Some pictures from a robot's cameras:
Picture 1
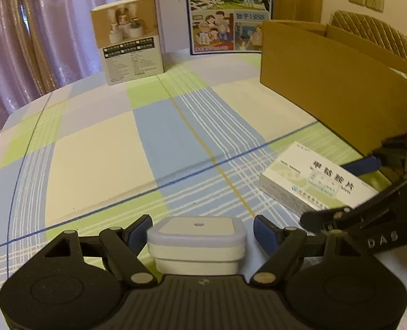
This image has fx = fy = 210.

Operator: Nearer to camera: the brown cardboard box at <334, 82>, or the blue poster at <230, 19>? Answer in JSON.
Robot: {"value": "brown cardboard box"}
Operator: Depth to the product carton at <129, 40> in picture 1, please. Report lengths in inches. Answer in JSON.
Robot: {"value_in": 14.1}
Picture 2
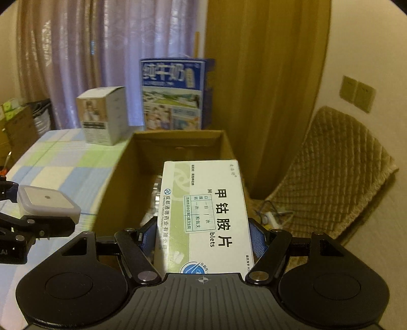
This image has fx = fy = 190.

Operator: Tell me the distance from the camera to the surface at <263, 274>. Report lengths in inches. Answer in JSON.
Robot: {"value_in": 2.3}
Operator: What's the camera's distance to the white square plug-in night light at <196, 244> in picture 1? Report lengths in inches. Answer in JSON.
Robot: {"value_in": 4.3}
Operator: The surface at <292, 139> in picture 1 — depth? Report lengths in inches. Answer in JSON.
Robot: {"value_in": 10.4}
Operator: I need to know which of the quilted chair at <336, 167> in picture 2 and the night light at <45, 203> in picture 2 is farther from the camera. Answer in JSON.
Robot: {"value": "quilted chair"}
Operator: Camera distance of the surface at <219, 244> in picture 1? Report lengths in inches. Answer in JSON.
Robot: {"value_in": 4.2}
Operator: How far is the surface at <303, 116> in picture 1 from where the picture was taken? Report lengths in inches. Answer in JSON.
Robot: {"value_in": 11.9}
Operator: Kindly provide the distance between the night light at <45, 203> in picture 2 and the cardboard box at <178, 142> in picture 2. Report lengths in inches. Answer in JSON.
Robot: {"value_in": 13.3}
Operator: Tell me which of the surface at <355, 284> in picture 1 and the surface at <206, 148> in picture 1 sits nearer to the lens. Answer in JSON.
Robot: {"value": "surface at <355, 284> in picture 1"}
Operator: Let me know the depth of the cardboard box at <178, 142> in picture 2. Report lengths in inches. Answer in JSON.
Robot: {"value_in": 17.3}
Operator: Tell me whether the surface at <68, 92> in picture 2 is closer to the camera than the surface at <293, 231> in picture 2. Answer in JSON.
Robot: {"value": false}
